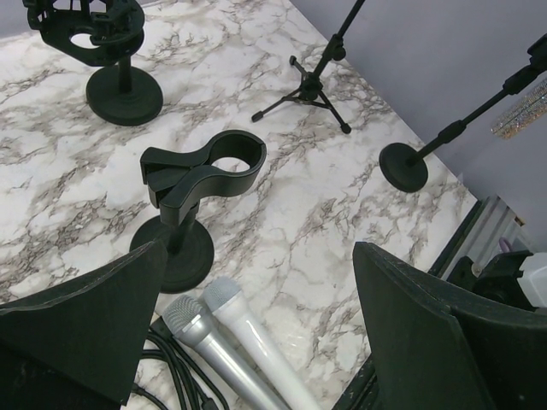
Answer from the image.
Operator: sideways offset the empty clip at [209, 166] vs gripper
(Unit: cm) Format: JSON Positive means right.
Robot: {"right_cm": -4.4}
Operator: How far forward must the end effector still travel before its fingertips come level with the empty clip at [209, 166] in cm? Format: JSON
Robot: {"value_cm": 10.6}
